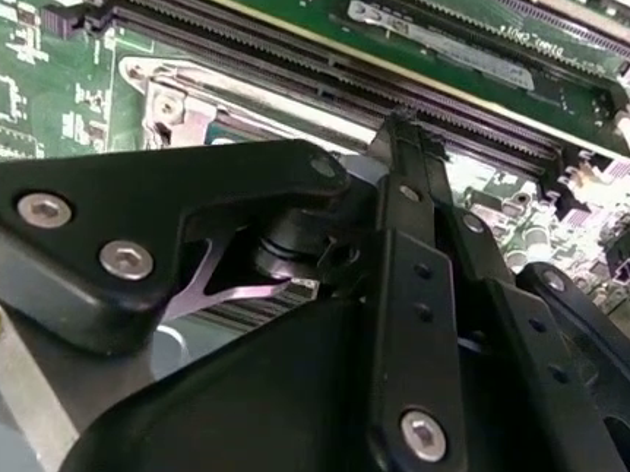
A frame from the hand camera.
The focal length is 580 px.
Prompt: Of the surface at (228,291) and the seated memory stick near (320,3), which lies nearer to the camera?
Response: the surface at (228,291)

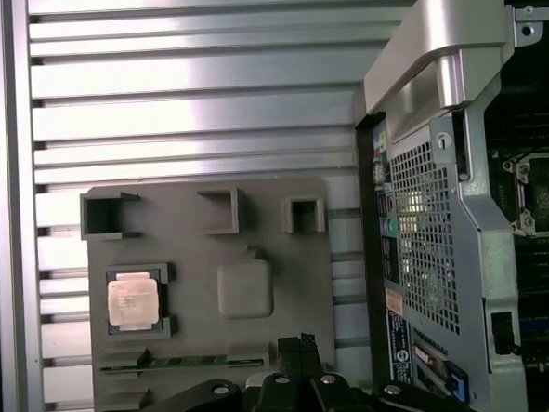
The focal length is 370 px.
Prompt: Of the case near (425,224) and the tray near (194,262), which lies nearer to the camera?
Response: the case

